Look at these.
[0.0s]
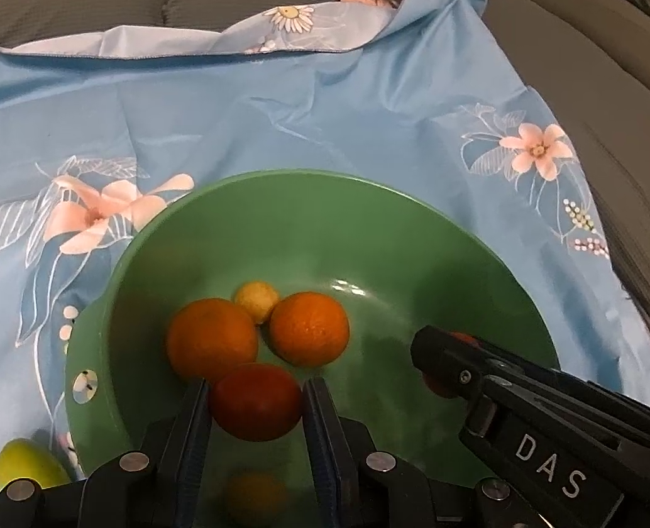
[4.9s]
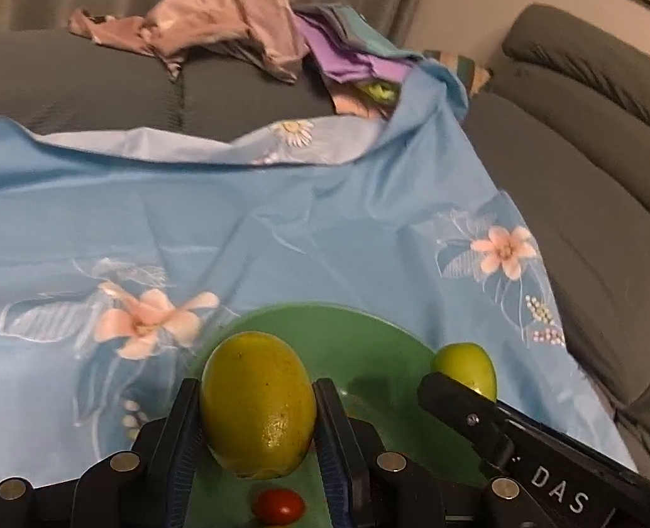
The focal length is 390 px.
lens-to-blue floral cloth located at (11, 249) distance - 11.6 inches.
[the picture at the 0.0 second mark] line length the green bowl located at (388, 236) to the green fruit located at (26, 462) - 8.7 inches.
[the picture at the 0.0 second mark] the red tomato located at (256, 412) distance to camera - 4.1 inches.
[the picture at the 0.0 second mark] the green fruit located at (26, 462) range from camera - 4.1 inches.
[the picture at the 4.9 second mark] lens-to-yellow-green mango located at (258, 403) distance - 3.7 inches.
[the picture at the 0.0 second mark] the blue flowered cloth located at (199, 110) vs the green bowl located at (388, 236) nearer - The green bowl.
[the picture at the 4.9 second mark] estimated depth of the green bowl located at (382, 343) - 11.6 inches.
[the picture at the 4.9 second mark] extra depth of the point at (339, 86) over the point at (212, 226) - 8.2 inches.
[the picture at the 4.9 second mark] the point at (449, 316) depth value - 19.3 inches.
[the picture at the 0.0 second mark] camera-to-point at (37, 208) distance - 7.6 inches.
